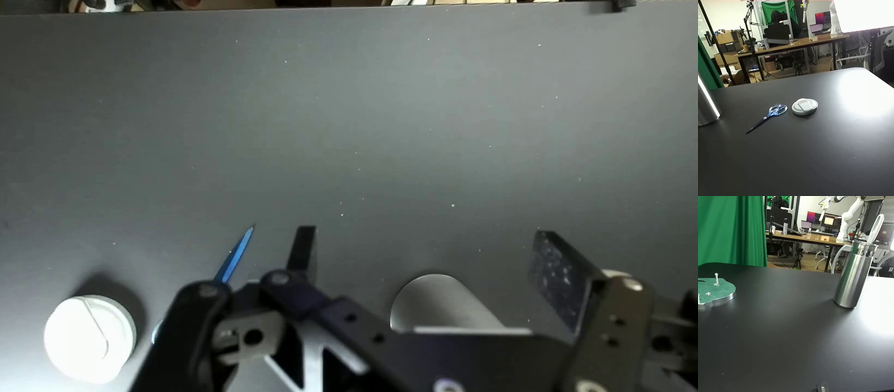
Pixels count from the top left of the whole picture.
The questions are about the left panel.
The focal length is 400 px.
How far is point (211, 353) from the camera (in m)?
0.091
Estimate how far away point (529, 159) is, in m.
0.437
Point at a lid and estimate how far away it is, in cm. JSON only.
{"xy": [91, 338], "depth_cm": 40.9}
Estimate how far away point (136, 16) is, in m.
0.394
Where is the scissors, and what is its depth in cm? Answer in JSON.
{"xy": [235, 258], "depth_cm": 42.3}
